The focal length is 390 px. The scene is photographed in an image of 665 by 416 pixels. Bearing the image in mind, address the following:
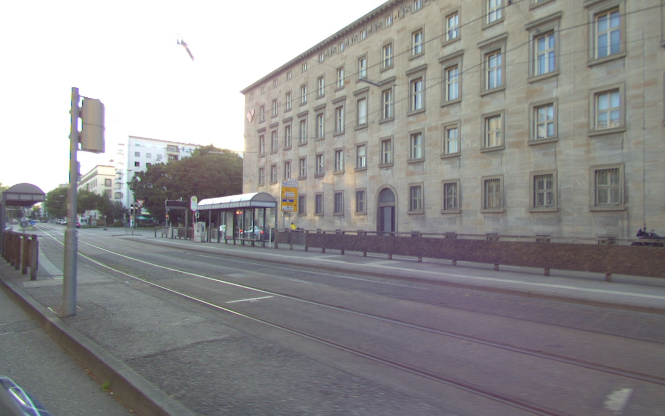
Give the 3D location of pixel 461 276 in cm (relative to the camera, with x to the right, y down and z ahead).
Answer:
(344, 177, 1027)

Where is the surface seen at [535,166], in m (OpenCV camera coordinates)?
(12.56, -2.47, 23.80)

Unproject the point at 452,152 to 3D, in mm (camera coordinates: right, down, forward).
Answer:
(8976, -4033, 28978)

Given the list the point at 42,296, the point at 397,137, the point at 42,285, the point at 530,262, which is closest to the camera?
the point at 42,296

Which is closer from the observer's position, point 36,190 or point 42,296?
point 42,296

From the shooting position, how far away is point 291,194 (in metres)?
42.7

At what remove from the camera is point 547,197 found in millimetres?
23366

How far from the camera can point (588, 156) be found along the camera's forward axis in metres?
21.5

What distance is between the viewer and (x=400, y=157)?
3280 cm

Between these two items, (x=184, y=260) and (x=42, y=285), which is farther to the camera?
(x=184, y=260)

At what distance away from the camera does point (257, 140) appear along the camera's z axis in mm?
53847

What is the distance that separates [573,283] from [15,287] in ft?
40.2

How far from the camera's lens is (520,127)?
24615 mm

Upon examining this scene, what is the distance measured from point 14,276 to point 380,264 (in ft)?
33.7

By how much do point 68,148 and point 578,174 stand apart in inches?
946

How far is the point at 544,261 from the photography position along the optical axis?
1026cm

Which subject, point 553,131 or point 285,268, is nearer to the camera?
point 285,268

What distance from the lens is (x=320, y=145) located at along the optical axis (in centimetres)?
4214

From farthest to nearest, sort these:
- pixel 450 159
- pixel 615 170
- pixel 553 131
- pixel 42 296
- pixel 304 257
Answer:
pixel 450 159, pixel 553 131, pixel 615 170, pixel 304 257, pixel 42 296

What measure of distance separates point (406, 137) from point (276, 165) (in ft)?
71.2

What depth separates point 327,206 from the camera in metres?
40.7

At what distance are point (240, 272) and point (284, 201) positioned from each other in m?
30.0

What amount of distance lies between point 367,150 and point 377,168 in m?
2.18
